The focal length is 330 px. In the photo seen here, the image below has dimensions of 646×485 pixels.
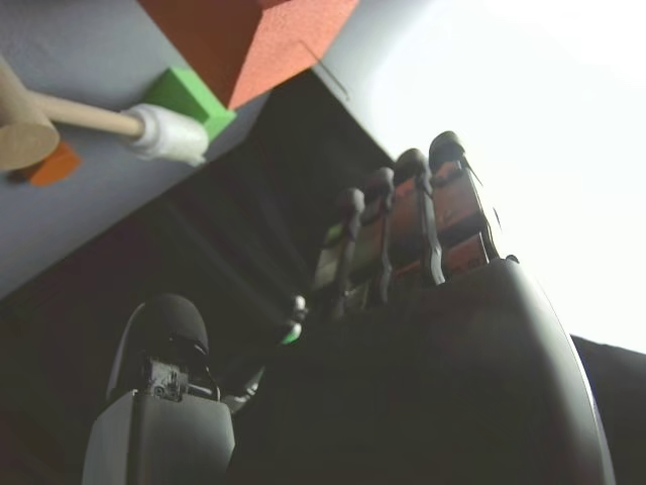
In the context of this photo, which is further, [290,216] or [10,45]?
[290,216]

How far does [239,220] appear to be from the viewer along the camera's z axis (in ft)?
2.92

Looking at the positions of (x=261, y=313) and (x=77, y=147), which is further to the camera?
(x=261, y=313)

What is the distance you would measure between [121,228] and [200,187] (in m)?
0.21

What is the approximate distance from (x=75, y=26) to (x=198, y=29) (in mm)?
94

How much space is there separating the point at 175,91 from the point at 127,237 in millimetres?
524

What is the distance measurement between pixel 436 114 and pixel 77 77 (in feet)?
1.66

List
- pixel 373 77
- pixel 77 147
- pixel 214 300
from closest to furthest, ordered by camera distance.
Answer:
pixel 77 147 → pixel 373 77 → pixel 214 300

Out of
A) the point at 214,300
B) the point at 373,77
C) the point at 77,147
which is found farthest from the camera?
the point at 214,300

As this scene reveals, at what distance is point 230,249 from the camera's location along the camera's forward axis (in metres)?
0.87

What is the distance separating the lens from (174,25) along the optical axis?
0.22 m

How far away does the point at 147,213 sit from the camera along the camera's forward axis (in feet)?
2.55

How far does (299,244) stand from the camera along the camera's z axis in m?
0.91

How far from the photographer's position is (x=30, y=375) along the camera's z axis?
0.64 metres

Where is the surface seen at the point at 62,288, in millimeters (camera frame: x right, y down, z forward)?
(-577, 62, 669)

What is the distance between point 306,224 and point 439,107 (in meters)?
0.47

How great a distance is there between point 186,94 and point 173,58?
34 mm

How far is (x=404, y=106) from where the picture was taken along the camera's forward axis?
0.60m

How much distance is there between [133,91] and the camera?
330 millimetres

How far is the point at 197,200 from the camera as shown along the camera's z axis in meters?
0.85

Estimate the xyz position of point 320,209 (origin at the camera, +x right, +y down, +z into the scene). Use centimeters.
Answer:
(-7.0, -13.5, 92.6)

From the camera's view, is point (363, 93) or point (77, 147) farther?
point (363, 93)

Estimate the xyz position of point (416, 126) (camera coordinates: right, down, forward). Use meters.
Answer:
(0.131, -0.243, 0.615)
